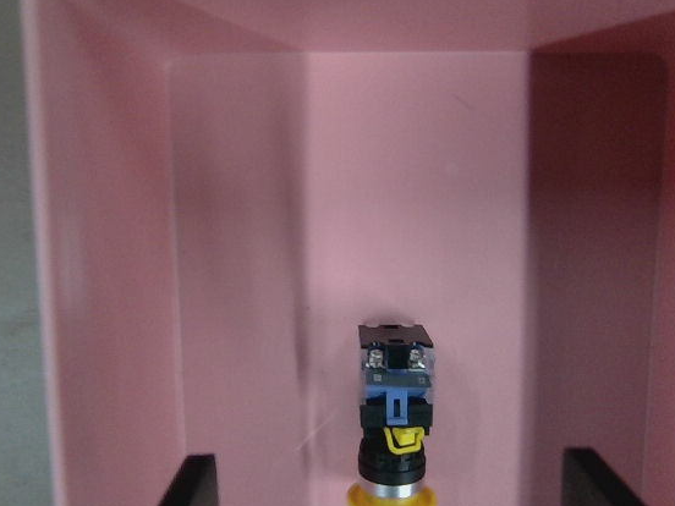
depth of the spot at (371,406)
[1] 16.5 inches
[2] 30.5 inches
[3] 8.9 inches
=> 3
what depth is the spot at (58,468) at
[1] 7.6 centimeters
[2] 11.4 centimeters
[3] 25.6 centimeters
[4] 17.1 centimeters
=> 4
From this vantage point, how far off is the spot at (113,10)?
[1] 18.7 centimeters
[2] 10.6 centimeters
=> 1
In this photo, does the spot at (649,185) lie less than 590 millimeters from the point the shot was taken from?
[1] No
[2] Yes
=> 2
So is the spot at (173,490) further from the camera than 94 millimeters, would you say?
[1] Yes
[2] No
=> 1
